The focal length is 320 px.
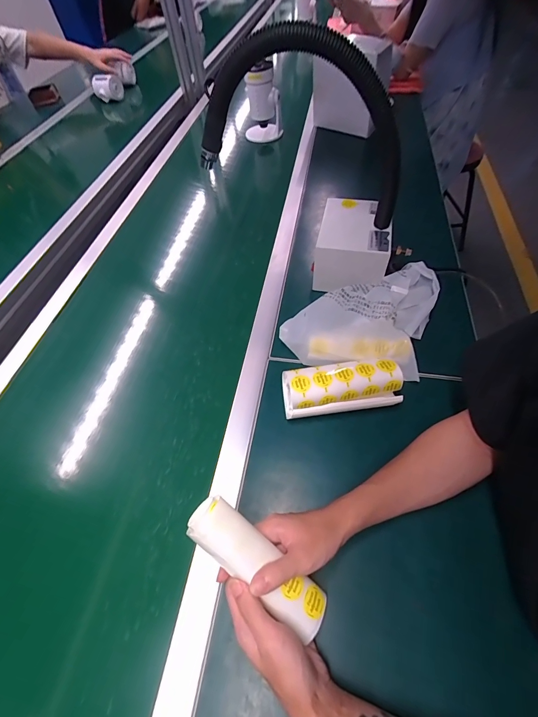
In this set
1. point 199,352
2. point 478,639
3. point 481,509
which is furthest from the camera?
point 199,352

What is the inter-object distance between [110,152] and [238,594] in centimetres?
199.3

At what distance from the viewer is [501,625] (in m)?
0.335

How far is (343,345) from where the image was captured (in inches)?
20.68

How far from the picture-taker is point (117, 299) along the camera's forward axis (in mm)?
1549

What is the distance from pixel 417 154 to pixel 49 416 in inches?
63.15

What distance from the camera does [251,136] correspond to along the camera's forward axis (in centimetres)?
106.0

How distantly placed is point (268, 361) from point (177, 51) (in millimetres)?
1466

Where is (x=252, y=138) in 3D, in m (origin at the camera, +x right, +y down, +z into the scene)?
(-0.055, -0.725, 1.062)

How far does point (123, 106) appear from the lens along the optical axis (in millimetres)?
1385

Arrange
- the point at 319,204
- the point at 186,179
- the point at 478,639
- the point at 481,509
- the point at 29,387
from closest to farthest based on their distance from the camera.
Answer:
the point at 478,639
the point at 481,509
the point at 319,204
the point at 29,387
the point at 186,179

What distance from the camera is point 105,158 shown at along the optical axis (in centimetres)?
165.9

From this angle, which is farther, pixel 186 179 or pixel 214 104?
pixel 186 179

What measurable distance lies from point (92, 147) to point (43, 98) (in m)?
0.256

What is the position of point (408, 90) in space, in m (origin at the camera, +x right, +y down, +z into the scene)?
(0.468, -0.903, 1.086)

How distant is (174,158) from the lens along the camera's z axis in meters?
1.429

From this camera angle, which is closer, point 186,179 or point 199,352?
point 199,352

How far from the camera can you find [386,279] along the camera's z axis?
0.564m

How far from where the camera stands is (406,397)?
1.539ft

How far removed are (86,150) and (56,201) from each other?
1.117 ft

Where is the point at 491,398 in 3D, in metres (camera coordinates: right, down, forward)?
(0.248, 0.045, 0.360)

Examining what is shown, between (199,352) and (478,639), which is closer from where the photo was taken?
(478,639)

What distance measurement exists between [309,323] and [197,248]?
364 millimetres
